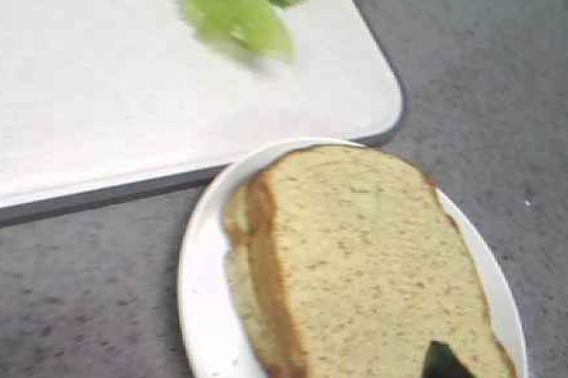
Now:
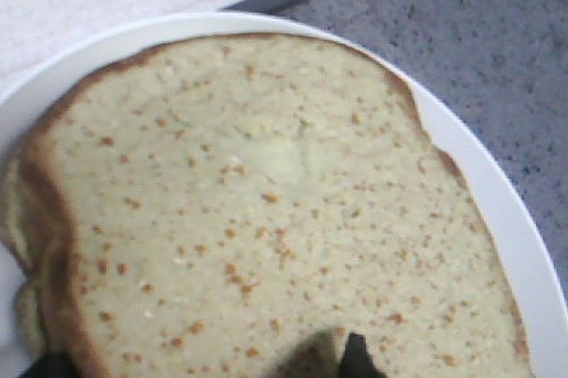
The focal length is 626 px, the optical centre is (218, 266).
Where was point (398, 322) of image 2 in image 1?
[421, 287]
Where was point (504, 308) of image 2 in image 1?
[478, 295]
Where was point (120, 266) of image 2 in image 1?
[300, 227]
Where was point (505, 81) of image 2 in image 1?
[494, 206]
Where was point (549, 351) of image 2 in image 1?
[511, 347]
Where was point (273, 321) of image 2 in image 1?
[359, 270]
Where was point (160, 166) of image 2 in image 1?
[314, 193]
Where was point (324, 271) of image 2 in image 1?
[385, 254]
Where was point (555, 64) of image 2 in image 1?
[527, 203]
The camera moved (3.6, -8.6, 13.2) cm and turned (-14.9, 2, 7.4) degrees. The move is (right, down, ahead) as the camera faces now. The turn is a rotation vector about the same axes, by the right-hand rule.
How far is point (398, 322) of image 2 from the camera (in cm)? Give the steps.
Same point in image 1: (421, 287)
Lens distortion: small
Corrected for the turn = (421, 287) rotated by (14.9, -2, -7.4) degrees = (393, 97)
Disparity in y = 97 - 322 = -225 px
Pixels from centre = 97 - 266 = -169 px
Depth = (focal length * move down - pixels from centre * move ahead) / disparity = (626 * (-8.6) - (-169) * 13.2) / (-225) = (-5383.6 - (-2230.8)) / (-225) = -3152.8 / (-225) = 14.0 cm
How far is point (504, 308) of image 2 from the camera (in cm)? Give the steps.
Same point in image 1: (478, 295)
Lens distortion: small
Corrected for the turn = (478, 295) rotated by (14.9, -2, -7.4) degrees = (451, 98)
Disparity in y = 98 - 308 = -210 px
Pixels from centre = 98 - 266 = -168 px
Depth = (focal length * move down - pixels from centre * move ahead) / disparity = (626 * (-8.6) - (-168) * 13.2) / (-210) = (-5383.6 - (-2217.6)) / (-210) = -3166 / (-210) = 15.1 cm
